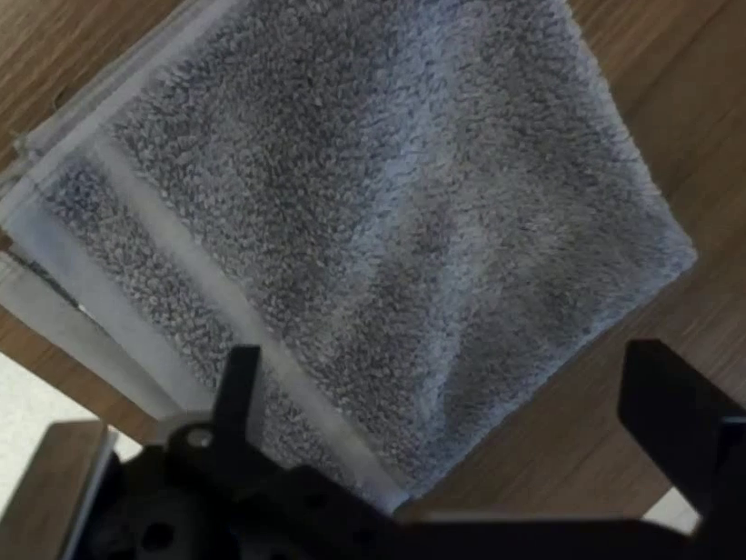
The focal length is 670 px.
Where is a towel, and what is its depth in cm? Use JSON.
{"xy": [343, 186], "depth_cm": 19.7}
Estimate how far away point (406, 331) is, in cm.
21.6
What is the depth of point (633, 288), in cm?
22.3
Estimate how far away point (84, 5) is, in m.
0.185
